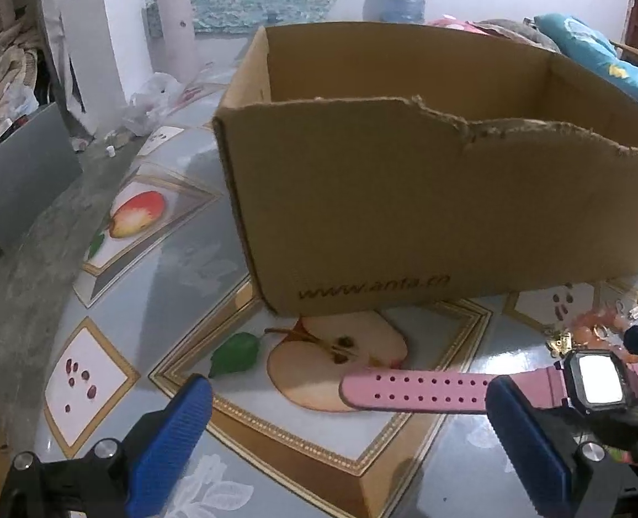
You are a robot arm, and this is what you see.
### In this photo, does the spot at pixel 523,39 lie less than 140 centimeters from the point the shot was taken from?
Yes.

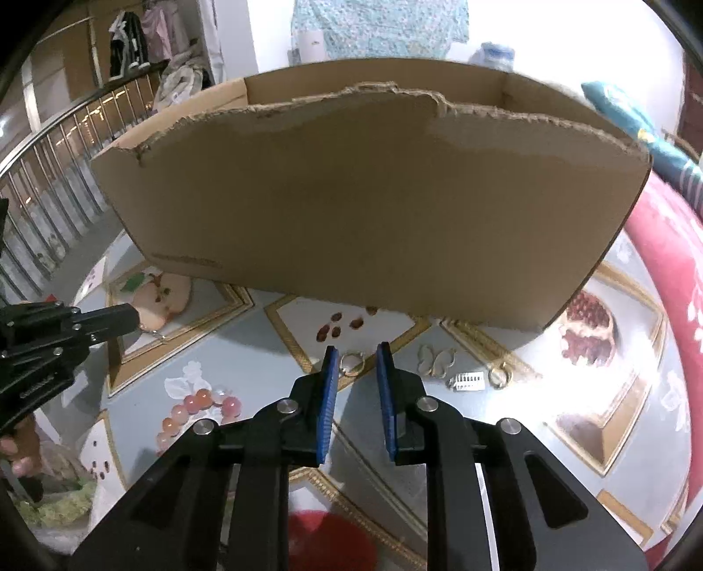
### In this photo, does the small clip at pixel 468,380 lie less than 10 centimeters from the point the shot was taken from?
No.

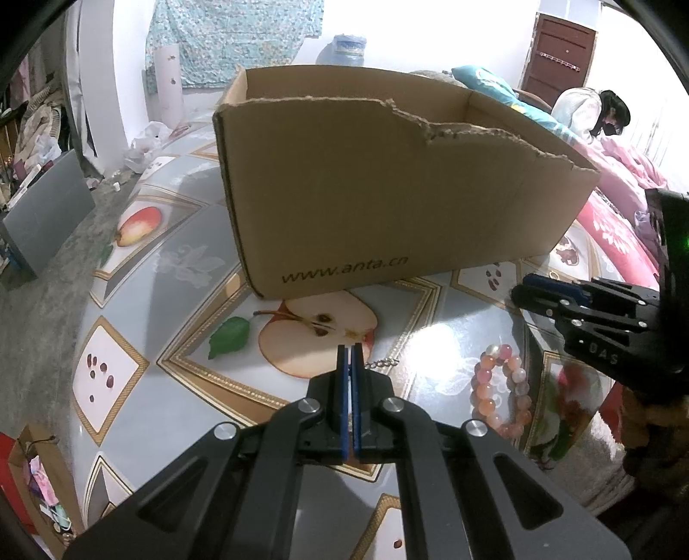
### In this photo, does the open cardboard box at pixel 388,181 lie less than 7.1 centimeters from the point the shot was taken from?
No.

